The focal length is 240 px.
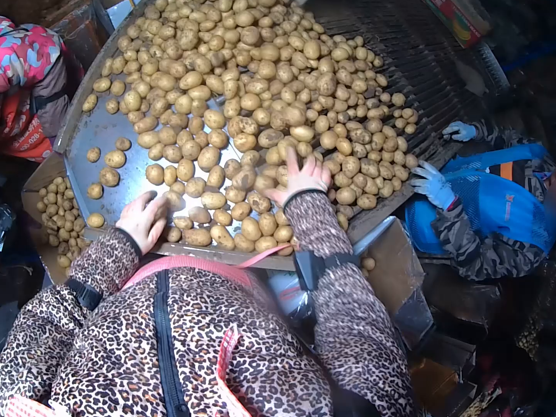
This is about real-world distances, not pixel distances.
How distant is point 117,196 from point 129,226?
16.0 centimetres

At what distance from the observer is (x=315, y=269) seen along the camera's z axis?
1.244 feet

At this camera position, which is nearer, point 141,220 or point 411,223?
point 141,220

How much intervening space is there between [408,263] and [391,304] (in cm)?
14.8

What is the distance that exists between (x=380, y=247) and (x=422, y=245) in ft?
0.563

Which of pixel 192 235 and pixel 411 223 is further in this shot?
pixel 411 223

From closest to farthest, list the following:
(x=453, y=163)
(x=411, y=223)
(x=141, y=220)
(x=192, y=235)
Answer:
(x=141, y=220) → (x=192, y=235) → (x=453, y=163) → (x=411, y=223)

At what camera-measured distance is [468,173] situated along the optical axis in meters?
0.544

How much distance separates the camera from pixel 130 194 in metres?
0.480

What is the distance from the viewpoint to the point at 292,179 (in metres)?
0.483

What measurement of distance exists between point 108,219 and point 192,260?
0.261 m

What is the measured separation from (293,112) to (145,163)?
14.25 inches

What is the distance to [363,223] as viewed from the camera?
554mm

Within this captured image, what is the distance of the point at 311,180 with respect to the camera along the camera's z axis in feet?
1.582

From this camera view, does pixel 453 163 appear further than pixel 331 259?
Yes

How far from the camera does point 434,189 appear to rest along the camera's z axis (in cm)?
51.7

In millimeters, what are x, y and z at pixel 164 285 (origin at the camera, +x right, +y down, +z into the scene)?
(-142, 96, 263)

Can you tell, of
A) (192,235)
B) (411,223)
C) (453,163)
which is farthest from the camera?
(411,223)

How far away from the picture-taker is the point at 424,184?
537 millimetres

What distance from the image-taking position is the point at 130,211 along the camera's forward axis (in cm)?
38.8

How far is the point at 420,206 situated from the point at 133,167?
2.863 ft

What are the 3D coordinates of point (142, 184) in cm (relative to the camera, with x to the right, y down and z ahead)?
(-32.1, -6.0, 49.6)

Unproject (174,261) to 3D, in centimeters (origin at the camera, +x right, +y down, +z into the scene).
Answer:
(-18.6, 9.5, 39.0)
